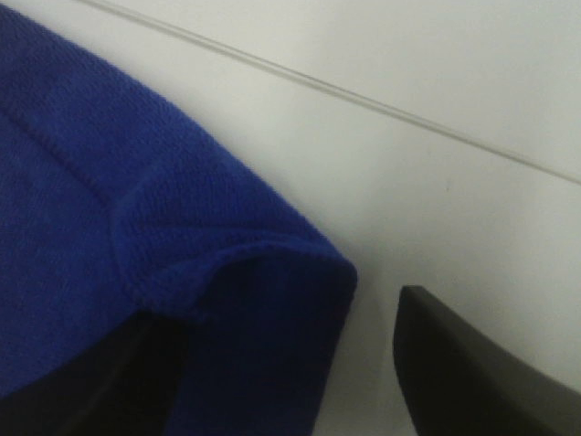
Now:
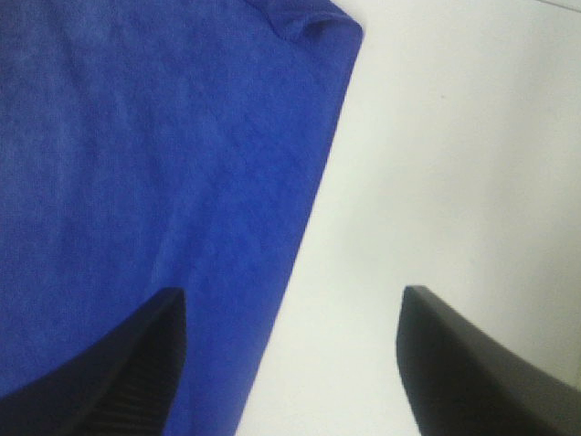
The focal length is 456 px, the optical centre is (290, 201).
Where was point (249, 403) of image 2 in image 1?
out of view
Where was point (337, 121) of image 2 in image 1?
out of view
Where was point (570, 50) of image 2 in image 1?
out of view
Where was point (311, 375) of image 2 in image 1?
out of view
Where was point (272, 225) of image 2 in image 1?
out of view
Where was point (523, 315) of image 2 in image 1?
out of view
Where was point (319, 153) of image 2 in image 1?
out of view
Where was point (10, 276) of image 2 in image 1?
out of view
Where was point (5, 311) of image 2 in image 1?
out of view
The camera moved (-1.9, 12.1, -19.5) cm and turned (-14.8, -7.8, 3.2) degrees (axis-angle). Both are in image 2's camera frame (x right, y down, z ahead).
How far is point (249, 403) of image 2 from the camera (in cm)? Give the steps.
Same point in image 1: out of view, so can't triangulate
Depth by eye ≈ 34.6 cm
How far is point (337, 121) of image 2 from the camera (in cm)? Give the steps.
Same point in image 1: out of view, so can't triangulate
Depth by eye ≈ 34.0 cm
